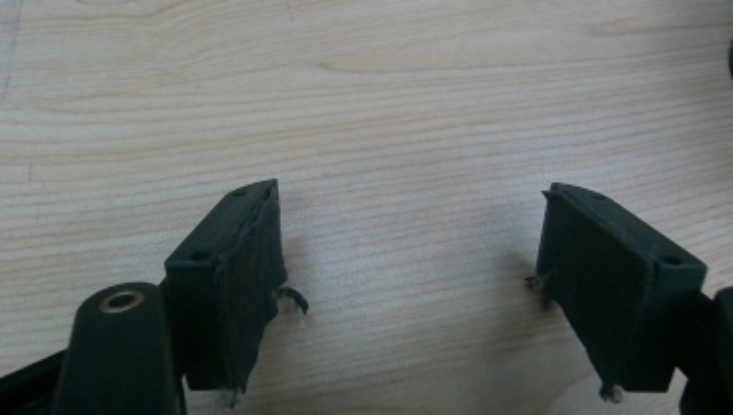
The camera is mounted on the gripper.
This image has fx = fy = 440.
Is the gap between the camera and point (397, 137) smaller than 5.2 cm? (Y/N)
N
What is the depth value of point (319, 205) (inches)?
4.5 in or so.
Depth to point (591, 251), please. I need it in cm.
Its depth is about 7.6 cm.
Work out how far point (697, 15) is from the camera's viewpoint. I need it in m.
I'd say 0.147 m.
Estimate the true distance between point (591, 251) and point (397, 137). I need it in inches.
Around 2.5 in.
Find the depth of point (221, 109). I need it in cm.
Looks like 12.9 cm.
